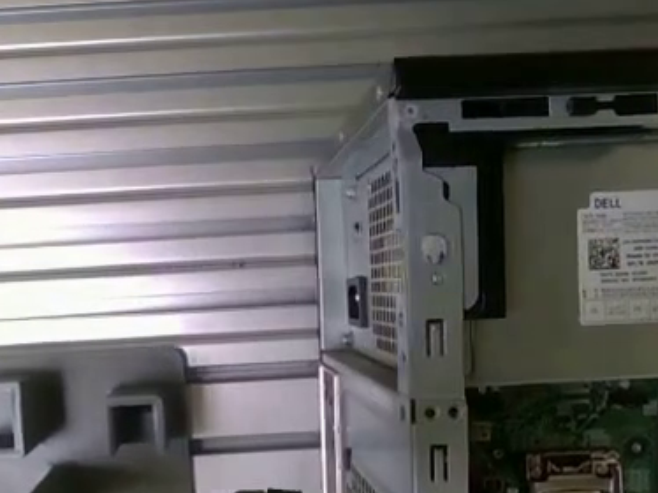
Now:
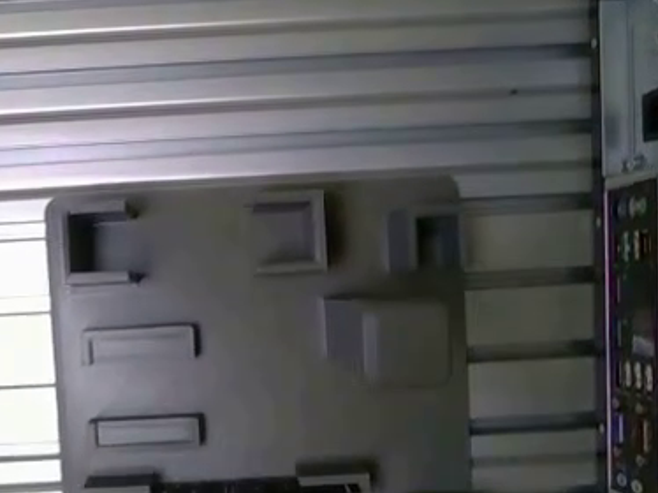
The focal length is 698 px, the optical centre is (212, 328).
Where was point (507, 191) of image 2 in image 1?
[234, 360]
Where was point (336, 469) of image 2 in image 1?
out of view
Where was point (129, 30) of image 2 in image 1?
out of view
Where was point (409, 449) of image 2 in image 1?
out of view
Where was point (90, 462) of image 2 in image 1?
out of view
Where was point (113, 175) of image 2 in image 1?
out of view
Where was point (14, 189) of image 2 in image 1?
out of view
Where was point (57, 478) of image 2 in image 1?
out of view
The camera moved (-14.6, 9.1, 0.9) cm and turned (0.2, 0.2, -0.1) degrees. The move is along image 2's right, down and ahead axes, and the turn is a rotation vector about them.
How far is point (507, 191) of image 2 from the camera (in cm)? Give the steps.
In image 1: (234, 360)
Lens distortion: small
With the camera's turn undone = (234, 360) rotated by (-0.2, -0.2, 0.1) degrees = (232, 362)
Disparity in x = 232 - 507 = -275 px
Pixels from centre = 232 - 212 = 20 px
Depth = (focal length * move right - pixels from centre * move ahead) / disparity = (698 * (-14.6) - 20 * 0.9) / (-275) = (-10190.8 - 18) / (-275) = -10208.8 / (-275) = 37.1 cm
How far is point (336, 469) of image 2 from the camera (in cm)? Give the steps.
In image 1: out of view, so can't triangulate
Estimated depth ≈ 36.7 cm
